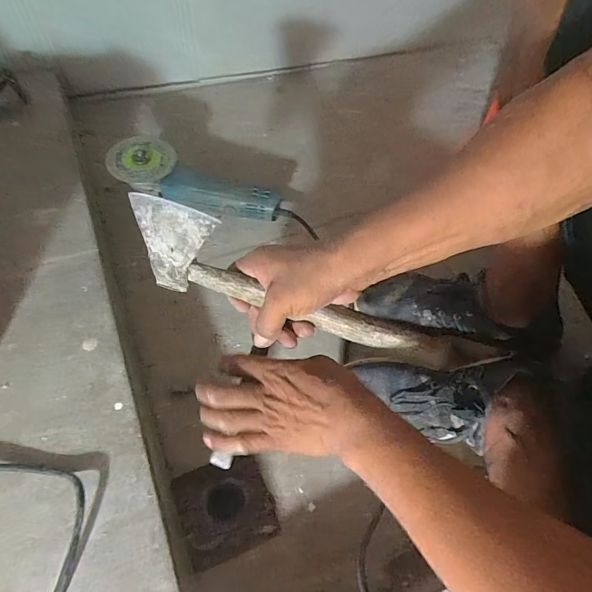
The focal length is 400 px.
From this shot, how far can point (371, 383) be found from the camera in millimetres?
490

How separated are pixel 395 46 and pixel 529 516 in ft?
3.520

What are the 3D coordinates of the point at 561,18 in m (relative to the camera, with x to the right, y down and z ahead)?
(0.247, -0.257, 0.368)

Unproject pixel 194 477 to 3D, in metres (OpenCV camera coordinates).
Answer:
(-0.126, 0.224, 0.493)

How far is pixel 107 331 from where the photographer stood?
0.476 metres

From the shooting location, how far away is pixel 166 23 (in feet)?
2.466

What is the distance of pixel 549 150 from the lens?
293 mm

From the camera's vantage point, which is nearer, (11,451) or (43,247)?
(11,451)

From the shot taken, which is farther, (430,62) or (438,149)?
(430,62)

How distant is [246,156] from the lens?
30.51 inches

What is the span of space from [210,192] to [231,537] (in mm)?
492

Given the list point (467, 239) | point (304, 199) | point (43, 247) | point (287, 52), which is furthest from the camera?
point (287, 52)

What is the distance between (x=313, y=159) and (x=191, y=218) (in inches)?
20.10

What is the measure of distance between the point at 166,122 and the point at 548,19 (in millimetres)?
648

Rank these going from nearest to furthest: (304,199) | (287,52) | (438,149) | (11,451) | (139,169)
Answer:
(11,451) < (139,169) < (304,199) < (438,149) < (287,52)

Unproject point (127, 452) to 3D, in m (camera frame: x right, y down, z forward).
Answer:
(-0.174, 0.162, 0.411)

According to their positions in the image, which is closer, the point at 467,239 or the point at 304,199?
the point at 467,239

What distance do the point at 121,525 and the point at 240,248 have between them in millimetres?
423

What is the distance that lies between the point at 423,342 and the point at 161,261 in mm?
267

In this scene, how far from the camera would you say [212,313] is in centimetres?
58.6

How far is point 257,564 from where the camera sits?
447mm

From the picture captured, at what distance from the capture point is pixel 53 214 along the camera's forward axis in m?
0.549

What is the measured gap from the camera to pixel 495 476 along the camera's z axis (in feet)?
1.308
